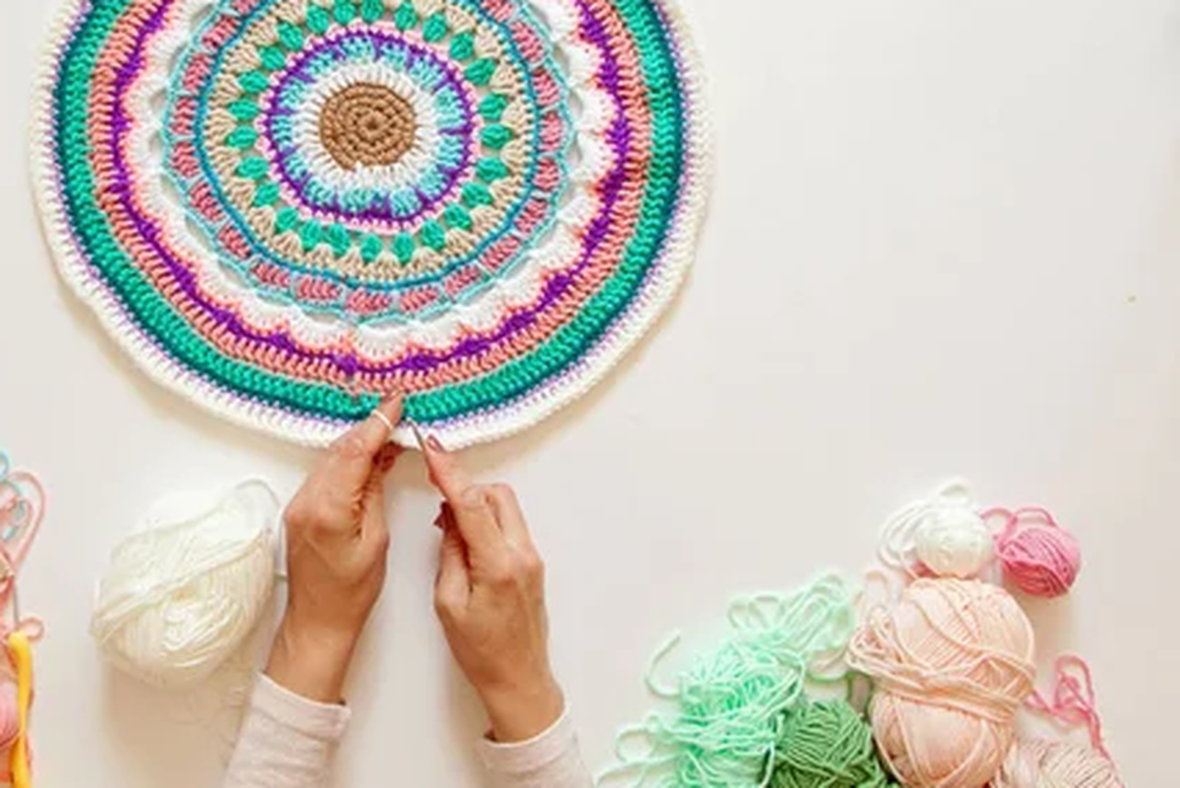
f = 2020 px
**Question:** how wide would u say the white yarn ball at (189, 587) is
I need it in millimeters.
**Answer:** Around 105 mm, I'd say.

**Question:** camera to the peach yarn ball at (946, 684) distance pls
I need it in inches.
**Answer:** It's roughly 53.6 in from the lens.

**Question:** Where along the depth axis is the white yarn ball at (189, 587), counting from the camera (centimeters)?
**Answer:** Maybe 136.2 cm.

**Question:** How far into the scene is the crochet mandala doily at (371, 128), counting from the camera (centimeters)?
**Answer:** 141.8 cm, roughly.

